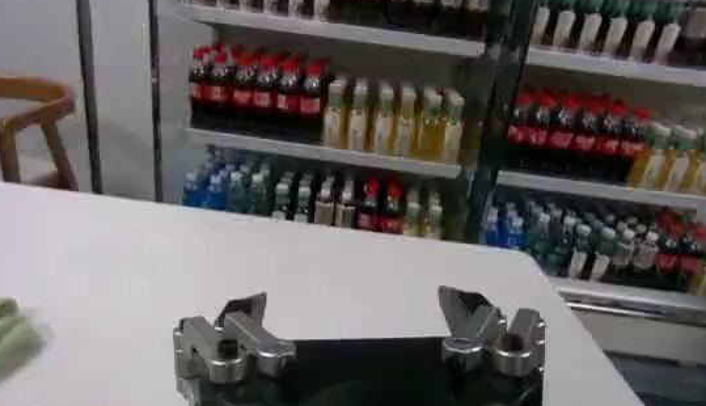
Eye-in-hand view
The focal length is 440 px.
Pixel (201, 97) to pixel (317, 283), how far?
Options: 2.0 m | 1.0 m | 3.8 m | 0.5 m
1.0 m
Report the depth value at pixel (110, 218).
Options: 0.6 m | 0.4 m
0.6 m
Judging from the image, how far is pixel (431, 101) from pixel (110, 218)?
Options: 2.1 m | 0.4 m | 1.0 m
1.0 m
What's the distance between pixel (578, 224) and pixel (654, 135) in meters? Round it.
0.3 m
Which is the more faraway one, pixel (468, 194) or pixel (317, 283)?
Options: pixel (317, 283) | pixel (468, 194)
pixel (468, 194)
depth of pixel (654, 135)
Options: 2.4 m | 0.7 m | 4.5 m | 1.3 m
1.3 m
Depth to pixel (201, 97), please.
Options: 2.2 m | 1.3 m | 3.8 m
1.3 m
